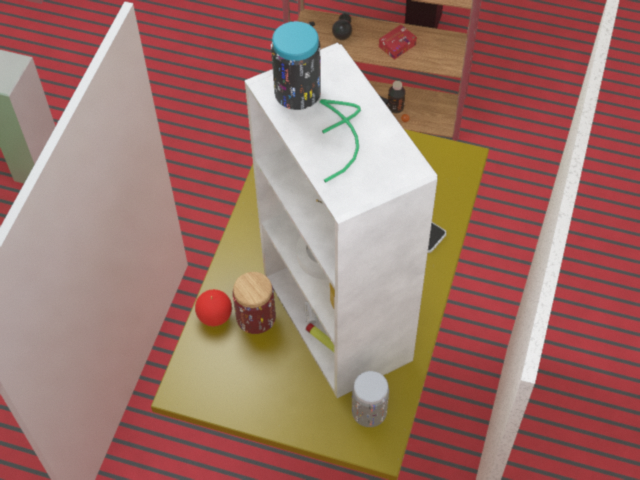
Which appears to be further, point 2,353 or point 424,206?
point 2,353

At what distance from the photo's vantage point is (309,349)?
2.276m

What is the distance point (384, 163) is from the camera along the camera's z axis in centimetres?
175.6

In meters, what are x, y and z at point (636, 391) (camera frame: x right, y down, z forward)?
(0.923, 0.442, 3.240)

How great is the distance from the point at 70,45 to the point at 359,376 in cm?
232.6

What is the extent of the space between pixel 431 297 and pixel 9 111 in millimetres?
1604

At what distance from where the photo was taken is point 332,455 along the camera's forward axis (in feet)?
7.084

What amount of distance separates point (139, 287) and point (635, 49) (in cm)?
202.0

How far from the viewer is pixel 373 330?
206.0cm

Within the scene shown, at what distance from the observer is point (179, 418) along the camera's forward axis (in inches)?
87.68

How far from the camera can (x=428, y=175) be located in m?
1.743

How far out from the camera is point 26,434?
8.469 feet

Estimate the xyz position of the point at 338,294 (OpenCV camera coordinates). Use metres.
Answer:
(0.031, 0.092, 1.878)

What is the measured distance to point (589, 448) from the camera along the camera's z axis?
10.323ft

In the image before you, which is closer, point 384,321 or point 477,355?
point 384,321

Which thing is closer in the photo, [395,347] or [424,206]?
[424,206]

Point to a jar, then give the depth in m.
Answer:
[370,399], 2.092 m

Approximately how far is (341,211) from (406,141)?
17.1cm
